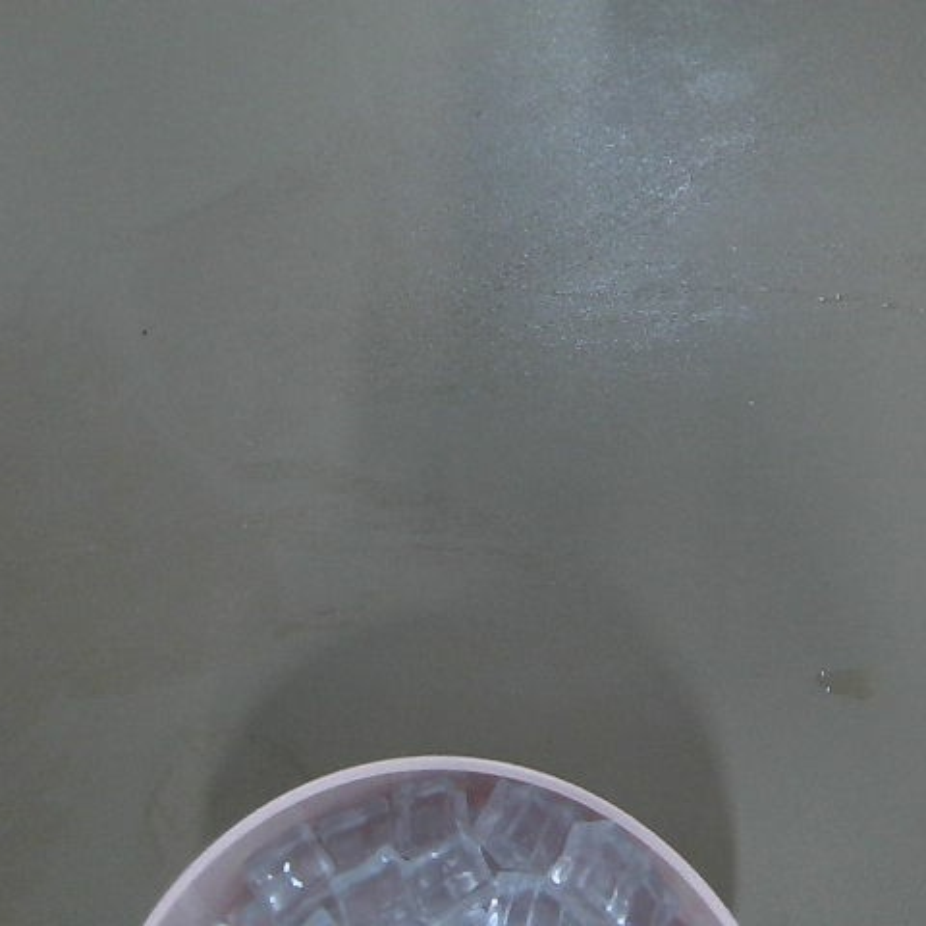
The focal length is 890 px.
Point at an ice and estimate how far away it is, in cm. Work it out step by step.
Position in the image: (521, 824)
Opposite edges: (485, 808), (560, 848)
Span in the image = √((560 − 485)² + (848 − 808)²) = 85 px
Real span ≈ 2.7 cm
Depth = focal length × real span / span in the image = 890 × 2.7 / 85 = 28.3 cm
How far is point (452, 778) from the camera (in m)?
0.288
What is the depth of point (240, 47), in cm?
40.7
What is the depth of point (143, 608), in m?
0.365
